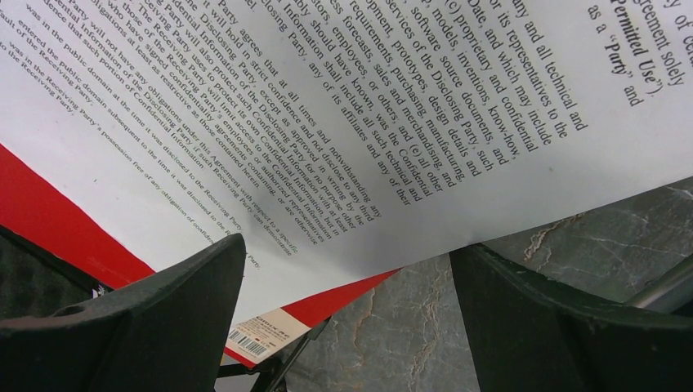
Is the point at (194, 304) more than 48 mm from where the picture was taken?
Yep
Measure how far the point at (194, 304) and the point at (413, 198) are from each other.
Roughly 79 mm
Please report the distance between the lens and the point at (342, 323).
Roughly 230 mm
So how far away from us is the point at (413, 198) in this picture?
Roughly 129 mm
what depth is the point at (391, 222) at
Roughly 138 mm
